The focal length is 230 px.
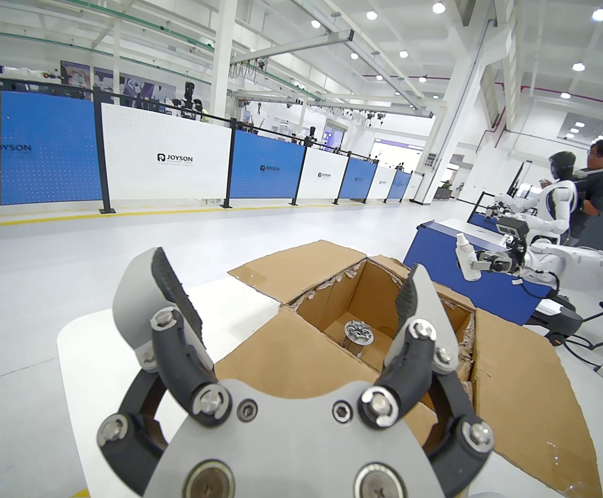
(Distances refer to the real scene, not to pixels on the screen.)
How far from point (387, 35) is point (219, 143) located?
23.163 ft

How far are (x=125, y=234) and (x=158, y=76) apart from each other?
838.8 cm

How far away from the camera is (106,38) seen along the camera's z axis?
20.218 ft

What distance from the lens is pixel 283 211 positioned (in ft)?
12.625

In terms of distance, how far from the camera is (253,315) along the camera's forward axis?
0.513 meters

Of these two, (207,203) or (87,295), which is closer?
(87,295)

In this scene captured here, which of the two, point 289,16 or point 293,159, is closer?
point 293,159

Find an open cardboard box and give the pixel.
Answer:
[376,297]

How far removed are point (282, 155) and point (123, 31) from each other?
288.97 inches

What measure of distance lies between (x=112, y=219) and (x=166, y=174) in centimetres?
76.3

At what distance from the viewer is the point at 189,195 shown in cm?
285.4

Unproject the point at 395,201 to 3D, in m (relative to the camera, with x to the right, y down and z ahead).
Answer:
(3.548, -1.862, 7.781)

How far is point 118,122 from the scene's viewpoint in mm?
2044

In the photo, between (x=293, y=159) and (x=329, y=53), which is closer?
(x=293, y=159)

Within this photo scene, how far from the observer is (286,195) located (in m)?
4.053

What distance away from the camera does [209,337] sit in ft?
1.414

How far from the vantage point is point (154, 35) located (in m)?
6.286

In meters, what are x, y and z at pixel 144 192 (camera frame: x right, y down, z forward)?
(-1.679, -0.710, 2.485)
